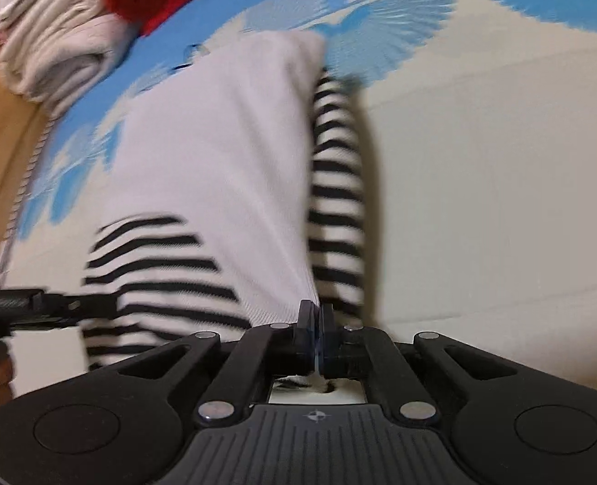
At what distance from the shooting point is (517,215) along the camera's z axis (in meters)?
0.17

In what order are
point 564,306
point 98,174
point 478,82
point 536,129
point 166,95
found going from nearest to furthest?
point 564,306 < point 536,129 < point 478,82 < point 166,95 < point 98,174

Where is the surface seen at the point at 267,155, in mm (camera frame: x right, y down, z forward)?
(-18, -49, 188)

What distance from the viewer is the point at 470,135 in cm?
20.1

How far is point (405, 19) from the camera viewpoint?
27.2cm

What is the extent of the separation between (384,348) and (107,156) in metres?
0.59

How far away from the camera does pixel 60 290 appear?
459 millimetres

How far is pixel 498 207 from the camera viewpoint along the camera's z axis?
0.18 m

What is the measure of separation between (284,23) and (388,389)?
1.473ft

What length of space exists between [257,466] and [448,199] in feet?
0.63

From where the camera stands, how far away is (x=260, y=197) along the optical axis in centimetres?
17.5

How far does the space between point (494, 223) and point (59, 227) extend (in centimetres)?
69.6

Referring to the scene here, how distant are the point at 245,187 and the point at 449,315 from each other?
0.13m

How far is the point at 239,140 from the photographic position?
0.20 m

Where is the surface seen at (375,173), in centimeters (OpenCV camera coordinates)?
(5.4, -4.8, 23.1)

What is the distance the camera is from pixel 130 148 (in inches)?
10.56

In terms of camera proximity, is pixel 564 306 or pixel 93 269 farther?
pixel 93 269

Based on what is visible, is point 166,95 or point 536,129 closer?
point 536,129

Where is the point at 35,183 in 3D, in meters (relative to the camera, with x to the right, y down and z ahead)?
(-0.846, -0.177, 0.844)

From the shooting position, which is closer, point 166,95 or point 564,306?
point 564,306

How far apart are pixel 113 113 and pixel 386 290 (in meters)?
0.67

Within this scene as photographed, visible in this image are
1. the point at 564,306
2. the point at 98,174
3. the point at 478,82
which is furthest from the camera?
the point at 98,174

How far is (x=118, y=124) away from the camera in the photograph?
0.55 m
